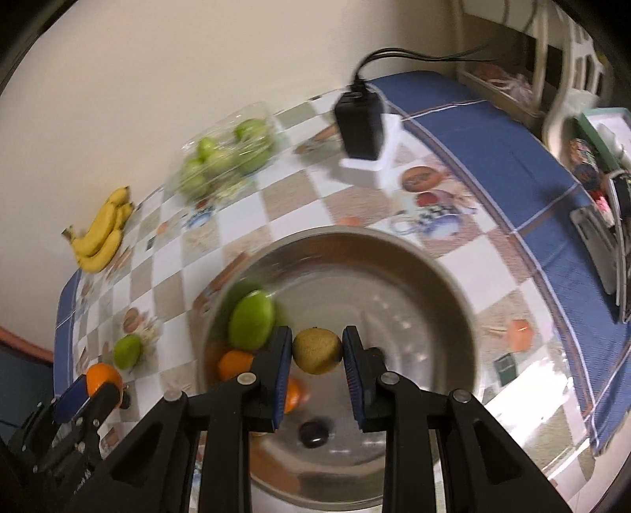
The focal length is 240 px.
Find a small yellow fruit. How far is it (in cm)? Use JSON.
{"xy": [316, 348], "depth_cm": 11.0}
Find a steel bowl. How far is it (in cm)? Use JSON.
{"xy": [331, 278], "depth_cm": 21.6}
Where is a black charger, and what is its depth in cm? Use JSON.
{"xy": [358, 111], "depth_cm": 17.5}
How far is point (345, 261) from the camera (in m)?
0.212
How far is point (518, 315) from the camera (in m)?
0.152
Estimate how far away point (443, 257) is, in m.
0.196
